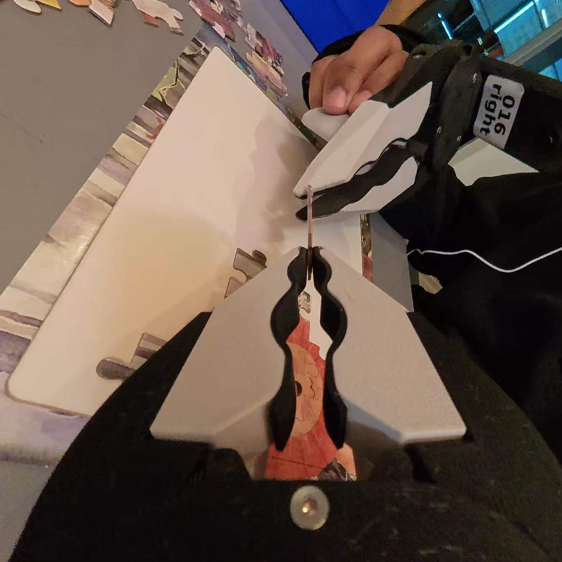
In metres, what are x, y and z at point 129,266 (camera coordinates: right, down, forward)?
(-0.063, -0.006, 0.147)

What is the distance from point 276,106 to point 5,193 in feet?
0.75

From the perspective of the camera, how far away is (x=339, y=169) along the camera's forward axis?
0.536 ft

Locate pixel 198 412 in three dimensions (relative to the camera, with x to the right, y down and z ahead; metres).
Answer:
(-0.017, 0.027, 0.070)

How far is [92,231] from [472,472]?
150mm

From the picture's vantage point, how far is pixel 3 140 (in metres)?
0.13

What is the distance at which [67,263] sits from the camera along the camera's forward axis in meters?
0.13

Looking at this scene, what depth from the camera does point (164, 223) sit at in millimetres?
167

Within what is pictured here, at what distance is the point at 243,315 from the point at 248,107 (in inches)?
8.60

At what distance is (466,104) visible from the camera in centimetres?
20.9

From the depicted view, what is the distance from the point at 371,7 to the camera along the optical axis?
0.38 metres

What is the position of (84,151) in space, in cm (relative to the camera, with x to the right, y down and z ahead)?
(-8.4, -5.6, 15.4)

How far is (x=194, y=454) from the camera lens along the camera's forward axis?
6.3cm

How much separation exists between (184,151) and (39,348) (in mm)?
126

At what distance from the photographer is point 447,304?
12.81 inches

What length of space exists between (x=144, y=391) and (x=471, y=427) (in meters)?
0.07

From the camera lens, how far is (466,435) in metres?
0.06

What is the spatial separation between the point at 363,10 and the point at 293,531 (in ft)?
1.63
